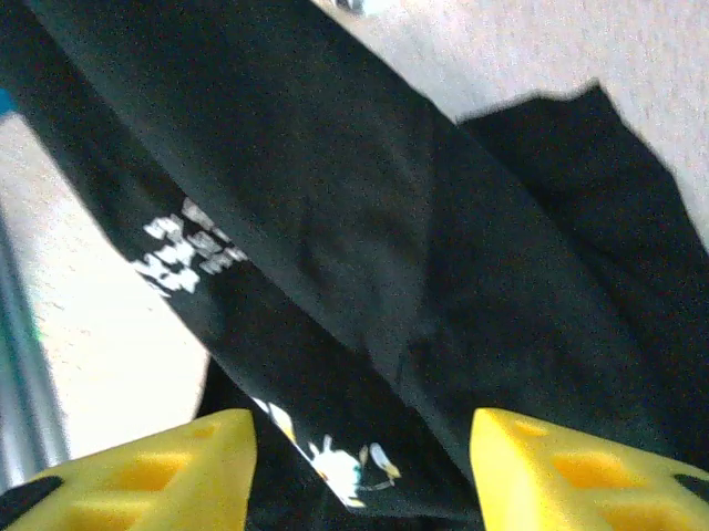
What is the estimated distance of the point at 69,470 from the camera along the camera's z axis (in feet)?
0.217

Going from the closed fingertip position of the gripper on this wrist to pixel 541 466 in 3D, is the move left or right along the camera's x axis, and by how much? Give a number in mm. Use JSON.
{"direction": "right", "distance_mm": 27}

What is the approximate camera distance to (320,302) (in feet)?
0.522

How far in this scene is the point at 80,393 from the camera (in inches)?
12.35

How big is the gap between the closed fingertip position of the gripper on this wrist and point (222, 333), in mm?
82

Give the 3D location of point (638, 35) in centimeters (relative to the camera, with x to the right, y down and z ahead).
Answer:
(24.0, -19.9, 36.4)

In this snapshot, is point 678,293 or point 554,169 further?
point 554,169

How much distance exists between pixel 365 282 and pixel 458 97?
268 millimetres

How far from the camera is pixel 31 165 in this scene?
426 millimetres

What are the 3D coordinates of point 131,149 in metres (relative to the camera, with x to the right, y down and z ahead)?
(-0.077, -0.041, 0.147)

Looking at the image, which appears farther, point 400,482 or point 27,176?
point 27,176

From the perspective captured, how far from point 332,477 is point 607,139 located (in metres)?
0.293

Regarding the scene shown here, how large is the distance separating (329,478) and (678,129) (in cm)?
34.8

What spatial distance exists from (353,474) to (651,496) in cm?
13.0

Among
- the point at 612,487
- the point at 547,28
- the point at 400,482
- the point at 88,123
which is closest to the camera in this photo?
the point at 612,487

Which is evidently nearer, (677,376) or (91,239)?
(677,376)

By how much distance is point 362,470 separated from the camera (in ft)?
0.561

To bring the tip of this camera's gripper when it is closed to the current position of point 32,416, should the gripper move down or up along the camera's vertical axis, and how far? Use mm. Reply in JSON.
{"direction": "down", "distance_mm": 73}

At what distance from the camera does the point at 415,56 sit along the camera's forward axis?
0.398m

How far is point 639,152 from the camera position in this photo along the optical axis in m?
0.297

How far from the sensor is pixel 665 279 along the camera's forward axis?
25.7 cm

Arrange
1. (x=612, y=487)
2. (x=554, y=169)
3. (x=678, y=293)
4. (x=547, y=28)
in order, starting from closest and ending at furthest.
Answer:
(x=612, y=487), (x=678, y=293), (x=554, y=169), (x=547, y=28)

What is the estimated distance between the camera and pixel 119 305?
13.37 inches

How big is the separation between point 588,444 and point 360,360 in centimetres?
11.0

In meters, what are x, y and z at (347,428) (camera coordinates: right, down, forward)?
(-0.003, 0.062, 0.169)

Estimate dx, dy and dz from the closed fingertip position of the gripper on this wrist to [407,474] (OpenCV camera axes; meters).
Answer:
(0.019, 0.049, 0.083)

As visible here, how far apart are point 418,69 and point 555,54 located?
0.118 meters
